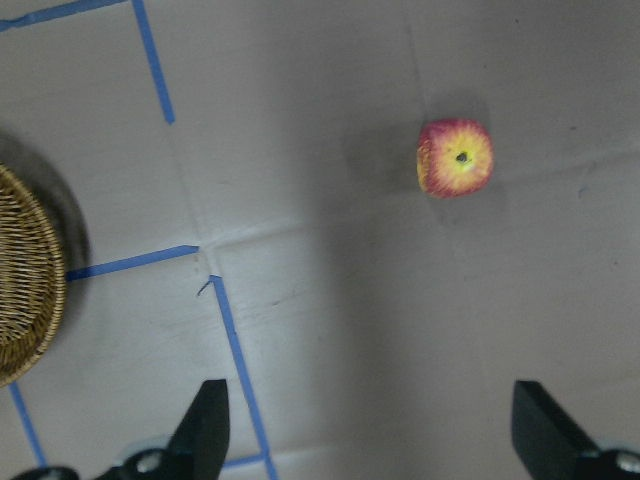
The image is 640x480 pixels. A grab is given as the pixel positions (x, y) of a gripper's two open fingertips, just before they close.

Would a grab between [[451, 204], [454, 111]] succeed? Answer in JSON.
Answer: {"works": true}

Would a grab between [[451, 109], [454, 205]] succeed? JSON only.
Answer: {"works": true}

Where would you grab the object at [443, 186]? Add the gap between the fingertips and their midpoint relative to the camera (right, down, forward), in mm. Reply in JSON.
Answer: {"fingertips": [[410, 158], [494, 159]], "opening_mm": 75, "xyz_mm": [115, -74, 412]}

